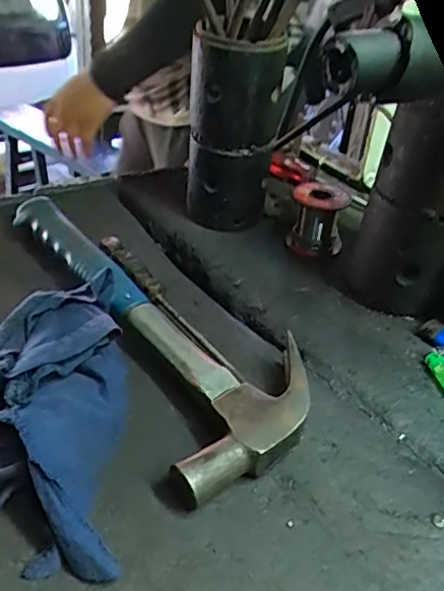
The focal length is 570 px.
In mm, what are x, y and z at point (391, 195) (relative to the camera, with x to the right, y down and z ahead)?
(129, -76, 437)

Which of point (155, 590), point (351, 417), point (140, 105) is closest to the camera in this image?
point (155, 590)

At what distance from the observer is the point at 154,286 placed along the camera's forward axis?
1.519ft

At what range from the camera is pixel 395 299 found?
46.7 cm

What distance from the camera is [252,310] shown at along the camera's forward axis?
0.489 metres

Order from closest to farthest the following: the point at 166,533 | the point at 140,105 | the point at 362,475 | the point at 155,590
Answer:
the point at 155,590 → the point at 166,533 → the point at 362,475 → the point at 140,105

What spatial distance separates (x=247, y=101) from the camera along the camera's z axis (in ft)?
1.596

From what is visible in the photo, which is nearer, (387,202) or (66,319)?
(66,319)

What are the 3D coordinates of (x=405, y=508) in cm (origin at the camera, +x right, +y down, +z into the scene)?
(10.6, 12.3, 32.4)

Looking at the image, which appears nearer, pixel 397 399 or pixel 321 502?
pixel 321 502

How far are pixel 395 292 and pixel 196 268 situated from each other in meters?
0.186

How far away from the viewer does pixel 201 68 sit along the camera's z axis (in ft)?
1.625

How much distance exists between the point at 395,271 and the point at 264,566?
0.841ft

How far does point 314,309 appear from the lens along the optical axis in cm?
48.0

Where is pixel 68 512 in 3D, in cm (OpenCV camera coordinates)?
(-7.6, 10.7, 27.5)

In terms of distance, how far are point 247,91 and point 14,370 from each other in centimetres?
30.2

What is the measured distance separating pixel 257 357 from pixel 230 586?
7.07 inches

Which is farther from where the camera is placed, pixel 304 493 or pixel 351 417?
pixel 351 417

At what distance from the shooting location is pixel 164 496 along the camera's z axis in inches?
12.95

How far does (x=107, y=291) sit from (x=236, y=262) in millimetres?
143

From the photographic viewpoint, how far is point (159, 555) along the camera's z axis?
29.7cm

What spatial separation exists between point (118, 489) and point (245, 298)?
224 mm

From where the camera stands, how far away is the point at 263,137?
53.0 centimetres
